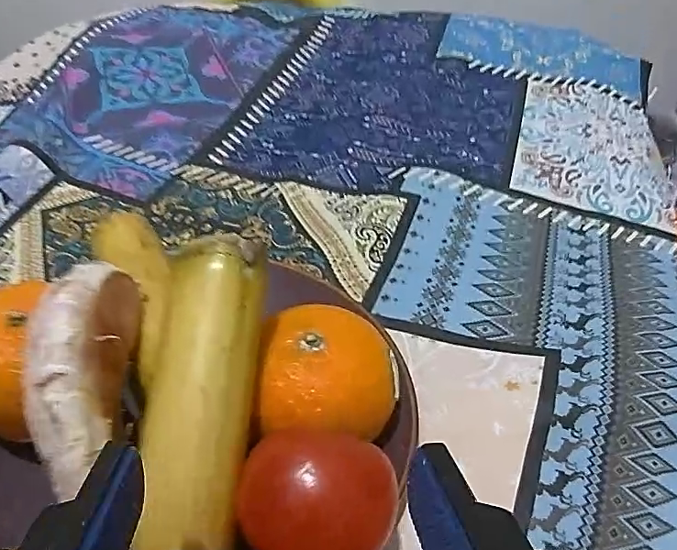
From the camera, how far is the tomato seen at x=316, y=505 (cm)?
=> 14.7
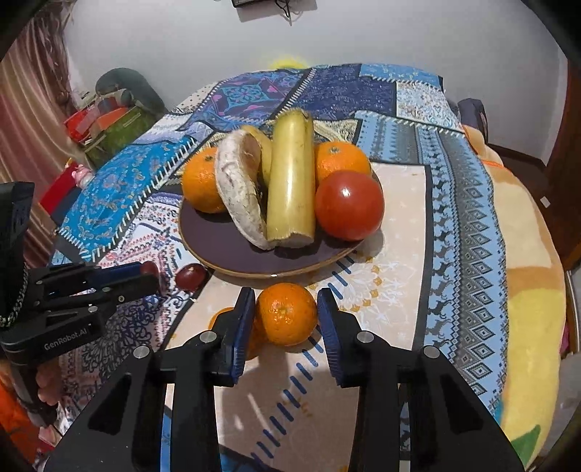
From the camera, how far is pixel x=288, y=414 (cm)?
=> 10.7
